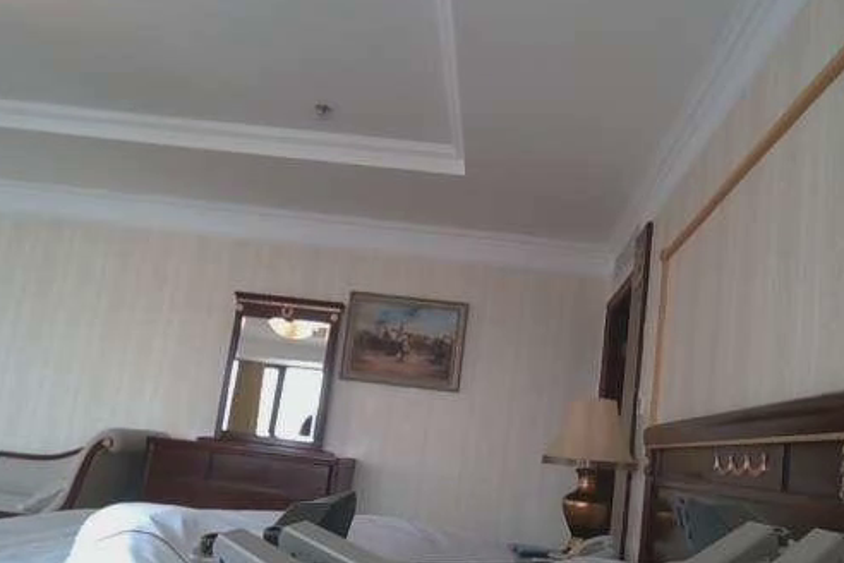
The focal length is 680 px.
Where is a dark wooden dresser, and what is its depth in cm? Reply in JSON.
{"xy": [223, 474], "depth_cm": 383.6}
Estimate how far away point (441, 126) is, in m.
3.344
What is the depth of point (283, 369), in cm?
436.1
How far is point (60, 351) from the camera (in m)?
4.409
